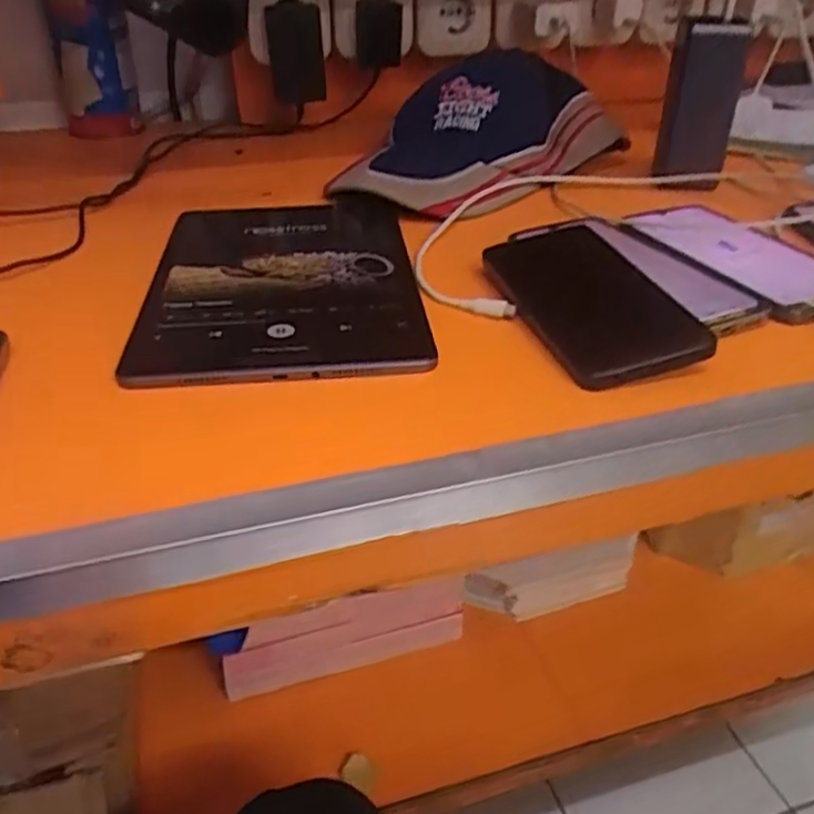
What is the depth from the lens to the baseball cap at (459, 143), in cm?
66.2
